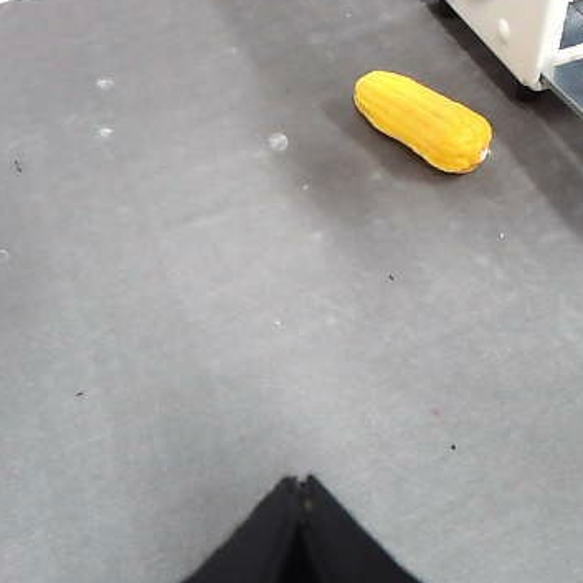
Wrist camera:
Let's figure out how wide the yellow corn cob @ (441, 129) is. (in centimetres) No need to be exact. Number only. 4
